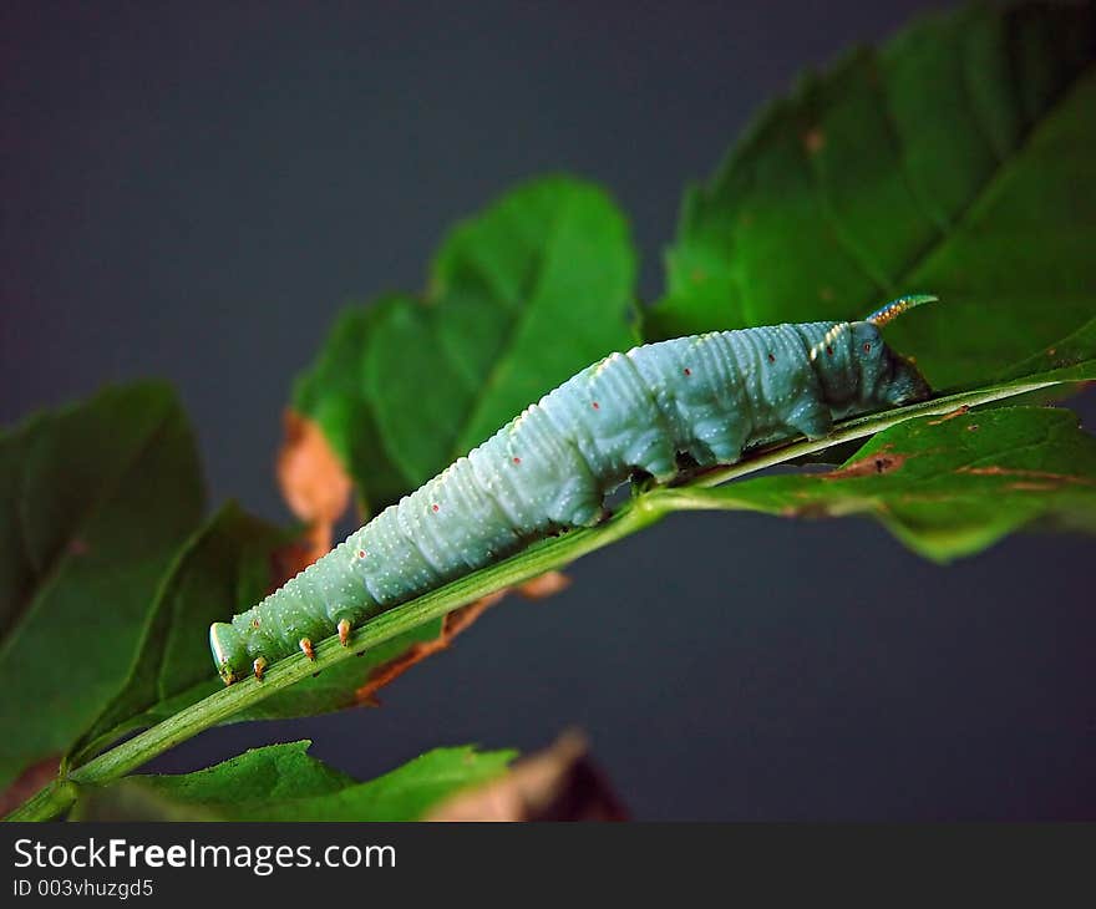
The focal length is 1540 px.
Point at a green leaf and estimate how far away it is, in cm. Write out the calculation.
Pixel: (294, 790)
Edges: (77, 805), (503, 771)
Apparent size = sqrt((503 - 77)**2 + (805 - 771)**2) = 427 px
Physical size ~ 3.8 cm
Distance from the camera = focal length * physical size / apparent size = 1540 * 3.8 / 427 = 13.7 cm
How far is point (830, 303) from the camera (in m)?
0.177
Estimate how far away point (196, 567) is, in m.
0.170
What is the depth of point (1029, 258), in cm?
16.8
